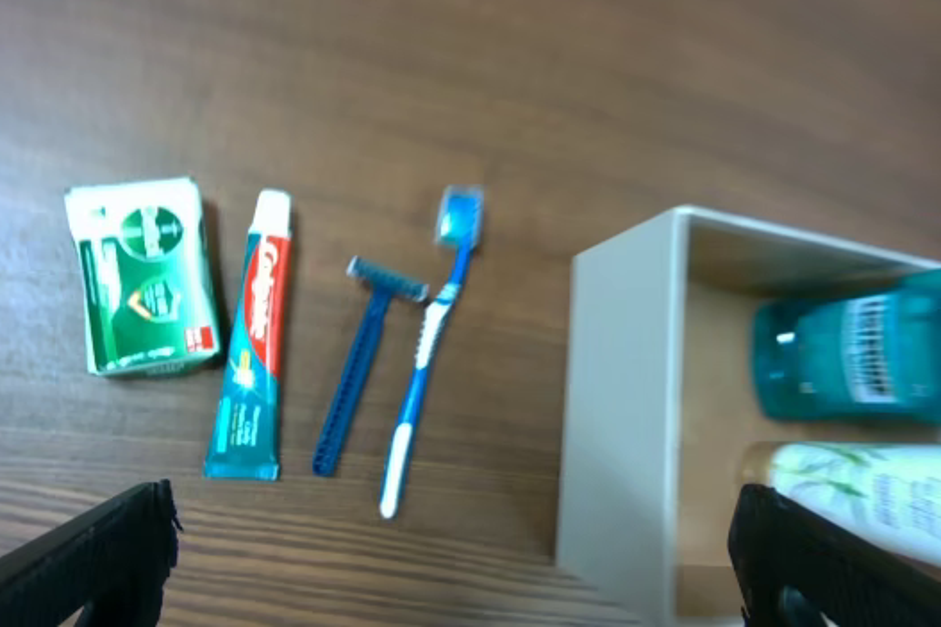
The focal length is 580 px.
The sideways correction needed to align the end effector with the blue razor @ (390, 284) is 4 cm to the left.
The left/right gap between the gripper fingers and the toothpaste tube @ (243, 445) measures 10 cm to the left.
The blue mouthwash bottle @ (897, 352) lies ahead of the gripper tips, along the gripper axis, by 18 cm.
